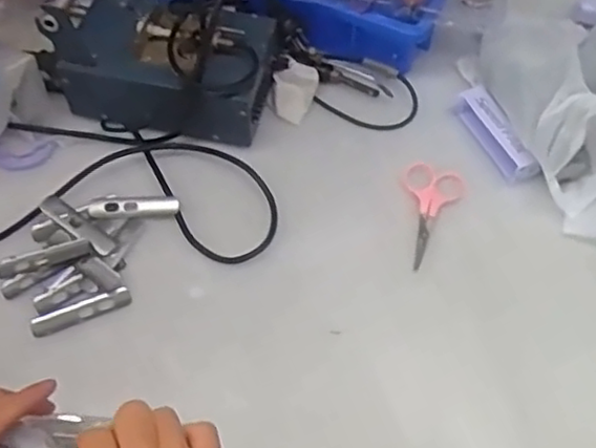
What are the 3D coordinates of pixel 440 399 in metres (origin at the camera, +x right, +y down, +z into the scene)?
(0.109, 0.135, 0.548)

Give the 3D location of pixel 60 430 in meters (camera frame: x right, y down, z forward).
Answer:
(-0.157, 0.136, 0.480)

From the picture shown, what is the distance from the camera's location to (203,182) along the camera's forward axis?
649mm

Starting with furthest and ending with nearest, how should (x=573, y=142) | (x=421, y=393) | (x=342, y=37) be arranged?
(x=342, y=37) → (x=573, y=142) → (x=421, y=393)

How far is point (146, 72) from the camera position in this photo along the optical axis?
0.62 meters

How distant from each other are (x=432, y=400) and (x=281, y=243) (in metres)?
0.18

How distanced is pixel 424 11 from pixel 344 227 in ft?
0.74

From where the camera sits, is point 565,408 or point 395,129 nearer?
point 565,408

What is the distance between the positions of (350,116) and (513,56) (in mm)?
165

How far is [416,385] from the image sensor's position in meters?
0.55

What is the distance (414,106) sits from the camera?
2.321ft

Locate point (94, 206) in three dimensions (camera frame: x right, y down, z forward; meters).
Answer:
(-0.177, -0.016, 0.630)

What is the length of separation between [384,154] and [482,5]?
17.4 centimetres

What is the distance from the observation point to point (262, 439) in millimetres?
546

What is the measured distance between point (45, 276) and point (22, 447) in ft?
0.54

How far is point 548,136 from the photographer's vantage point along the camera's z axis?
62.2 cm

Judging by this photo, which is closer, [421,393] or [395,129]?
[421,393]

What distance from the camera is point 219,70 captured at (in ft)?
2.07

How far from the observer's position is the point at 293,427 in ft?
1.80

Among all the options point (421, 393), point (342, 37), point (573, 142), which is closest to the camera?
point (421, 393)

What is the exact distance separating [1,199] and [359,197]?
31.2 centimetres

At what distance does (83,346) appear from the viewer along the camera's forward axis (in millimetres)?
574
